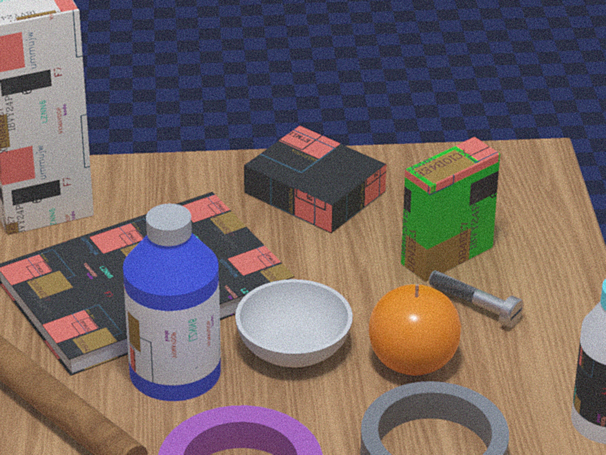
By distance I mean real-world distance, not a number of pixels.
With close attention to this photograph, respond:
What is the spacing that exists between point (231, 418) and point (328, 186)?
272 millimetres

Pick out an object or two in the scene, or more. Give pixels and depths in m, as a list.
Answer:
- bowl (294, 321): 1.405 m
- box (449, 208): 1.425 m

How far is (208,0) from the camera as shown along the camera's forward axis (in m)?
3.474

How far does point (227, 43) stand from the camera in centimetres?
335.4

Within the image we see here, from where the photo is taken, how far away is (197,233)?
1471 millimetres

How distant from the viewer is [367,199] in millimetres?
1524

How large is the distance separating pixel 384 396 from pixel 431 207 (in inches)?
6.63

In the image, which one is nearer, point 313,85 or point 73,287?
point 73,287

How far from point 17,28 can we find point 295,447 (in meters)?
0.373

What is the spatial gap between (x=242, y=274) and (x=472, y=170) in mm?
186

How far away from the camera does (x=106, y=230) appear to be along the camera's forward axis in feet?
4.837

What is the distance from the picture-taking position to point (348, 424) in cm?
132.4

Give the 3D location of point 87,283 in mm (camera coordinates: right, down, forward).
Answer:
(-159, 42, 1421)

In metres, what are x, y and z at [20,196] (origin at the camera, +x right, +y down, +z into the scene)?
(-0.217, -0.023, 1.478)

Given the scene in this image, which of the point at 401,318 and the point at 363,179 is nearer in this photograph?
the point at 401,318

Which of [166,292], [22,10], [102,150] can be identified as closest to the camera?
[166,292]

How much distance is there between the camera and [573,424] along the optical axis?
1.323 m

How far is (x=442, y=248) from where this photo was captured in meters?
1.444
